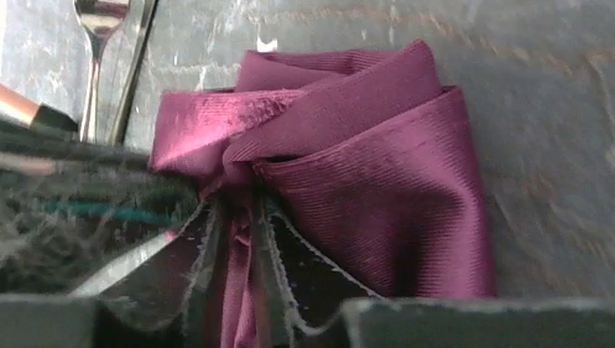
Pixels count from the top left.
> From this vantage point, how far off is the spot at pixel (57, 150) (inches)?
It's roughly 4.5 in from the lens.
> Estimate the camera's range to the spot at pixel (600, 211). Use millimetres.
93 mm from the camera.
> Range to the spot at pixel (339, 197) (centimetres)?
Estimated at 11.5 cm.
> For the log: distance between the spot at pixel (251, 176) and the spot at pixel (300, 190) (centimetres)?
Close to 1.5 cm.
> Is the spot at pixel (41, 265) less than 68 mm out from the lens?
no
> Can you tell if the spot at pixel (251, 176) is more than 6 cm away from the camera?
yes
